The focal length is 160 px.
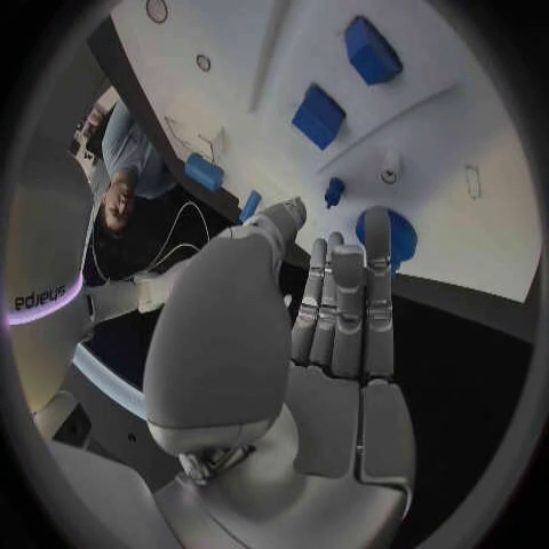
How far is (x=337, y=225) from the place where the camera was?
0.178 m

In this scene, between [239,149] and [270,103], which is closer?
[270,103]

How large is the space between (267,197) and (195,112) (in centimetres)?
13.6

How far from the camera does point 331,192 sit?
0.380 feet

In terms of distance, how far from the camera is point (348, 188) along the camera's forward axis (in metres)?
0.116

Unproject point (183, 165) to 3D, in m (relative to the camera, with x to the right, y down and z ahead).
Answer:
(-0.231, -0.219, 0.310)

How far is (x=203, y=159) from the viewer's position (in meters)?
0.199

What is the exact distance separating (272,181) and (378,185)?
0.392ft

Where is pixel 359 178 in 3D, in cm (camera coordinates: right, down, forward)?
(6.4, -5.9, 10.0)

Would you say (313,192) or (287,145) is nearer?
(287,145)

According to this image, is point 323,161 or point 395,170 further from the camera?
point 323,161

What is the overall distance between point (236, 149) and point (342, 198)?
123 mm

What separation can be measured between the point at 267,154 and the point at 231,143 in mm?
47

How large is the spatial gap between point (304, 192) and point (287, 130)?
6.8 cm

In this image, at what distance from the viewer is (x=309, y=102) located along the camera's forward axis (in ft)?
0.179

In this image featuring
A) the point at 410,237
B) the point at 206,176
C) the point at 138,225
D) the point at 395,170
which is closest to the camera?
the point at 395,170

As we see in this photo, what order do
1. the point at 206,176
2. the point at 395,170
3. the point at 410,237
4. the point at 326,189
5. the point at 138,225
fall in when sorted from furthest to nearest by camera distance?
the point at 138,225 > the point at 206,176 > the point at 326,189 > the point at 410,237 > the point at 395,170

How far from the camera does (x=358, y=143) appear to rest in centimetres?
7.6

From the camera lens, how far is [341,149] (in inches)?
3.14

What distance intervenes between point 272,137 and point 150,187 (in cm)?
110.9

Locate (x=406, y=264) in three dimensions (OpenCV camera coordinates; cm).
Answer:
(15.8, -1.0, 14.8)

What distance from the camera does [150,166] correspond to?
66.9cm

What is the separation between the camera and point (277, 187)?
0.180 m
